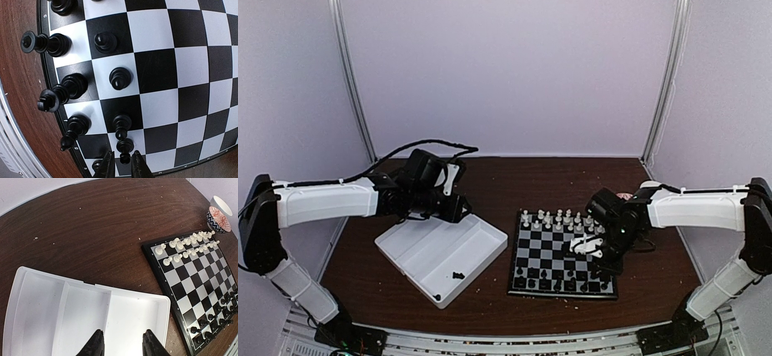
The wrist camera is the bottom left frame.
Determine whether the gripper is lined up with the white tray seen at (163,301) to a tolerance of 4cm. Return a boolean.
false
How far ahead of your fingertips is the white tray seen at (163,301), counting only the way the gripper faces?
Approx. 11.5cm.
